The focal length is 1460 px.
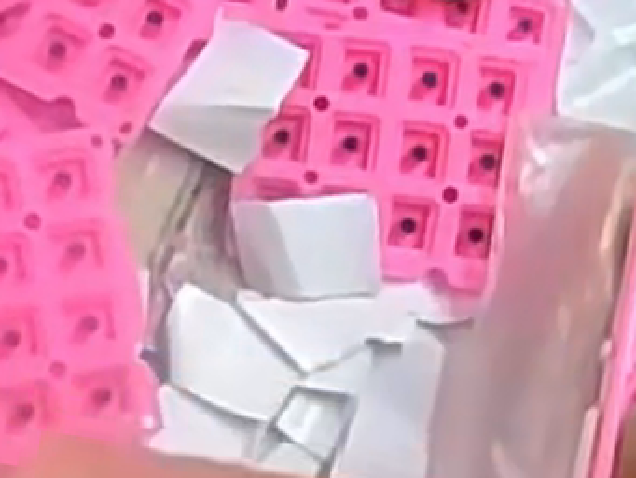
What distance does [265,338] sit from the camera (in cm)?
29.7

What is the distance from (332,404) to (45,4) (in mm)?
99

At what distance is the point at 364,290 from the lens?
0.987ft

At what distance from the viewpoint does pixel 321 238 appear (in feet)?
0.979

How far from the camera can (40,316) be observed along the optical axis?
0.897 ft

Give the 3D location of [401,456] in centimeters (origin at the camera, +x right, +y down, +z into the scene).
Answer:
(1.6, 4.3, 29.1)

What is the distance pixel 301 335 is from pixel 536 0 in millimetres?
88

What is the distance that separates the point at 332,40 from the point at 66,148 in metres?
0.060

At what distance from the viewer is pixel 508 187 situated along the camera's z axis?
11.56 inches

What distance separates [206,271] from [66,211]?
4.1 centimetres

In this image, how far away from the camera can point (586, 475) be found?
0.265m

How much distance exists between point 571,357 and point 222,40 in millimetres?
93

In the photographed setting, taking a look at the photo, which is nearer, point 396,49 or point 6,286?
point 6,286

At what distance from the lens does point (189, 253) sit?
30.8cm

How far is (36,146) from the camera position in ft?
0.912

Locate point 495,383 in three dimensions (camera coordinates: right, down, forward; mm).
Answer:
(34, 28, 285)

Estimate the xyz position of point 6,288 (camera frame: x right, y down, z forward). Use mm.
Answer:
(-59, 9, 272)

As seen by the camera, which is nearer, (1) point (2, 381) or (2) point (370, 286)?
(1) point (2, 381)

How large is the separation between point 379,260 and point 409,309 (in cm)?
1.2

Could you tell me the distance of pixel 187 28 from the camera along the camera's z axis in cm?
29.1
